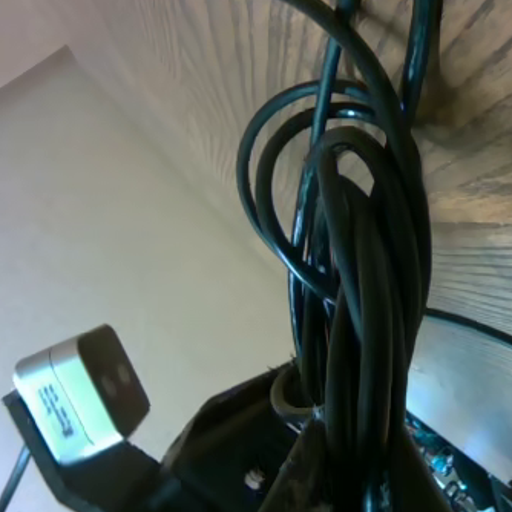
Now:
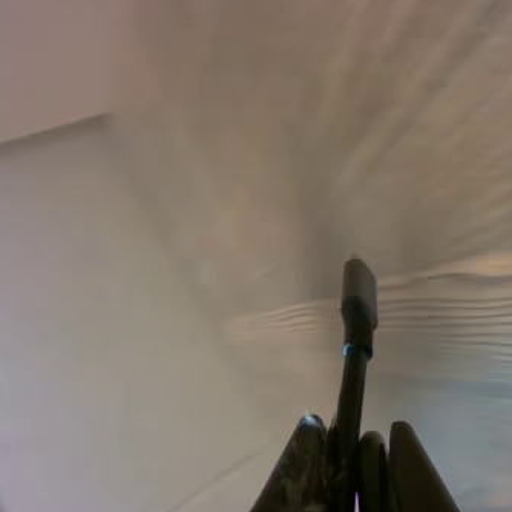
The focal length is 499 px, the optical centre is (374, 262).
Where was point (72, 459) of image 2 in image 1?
hidden
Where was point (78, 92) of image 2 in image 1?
[17, 31]
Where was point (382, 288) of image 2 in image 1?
hidden
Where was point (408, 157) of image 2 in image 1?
[299, 75]
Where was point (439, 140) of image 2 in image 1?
[318, 50]
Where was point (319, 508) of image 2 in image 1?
on the gripper
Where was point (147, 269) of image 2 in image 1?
[157, 204]
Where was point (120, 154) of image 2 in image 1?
[92, 88]
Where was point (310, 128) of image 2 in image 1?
[200, 46]
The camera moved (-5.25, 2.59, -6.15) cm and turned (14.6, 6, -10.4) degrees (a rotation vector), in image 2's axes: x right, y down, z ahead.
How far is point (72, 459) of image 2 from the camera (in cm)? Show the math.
Same point in image 1: hidden, so can't triangulate
Depth ~ 78.6 cm
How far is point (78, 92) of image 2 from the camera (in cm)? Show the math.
Same point in image 1: (17, 31)
Lens distortion: too large to triangulate
Depth ~ 70.6 cm
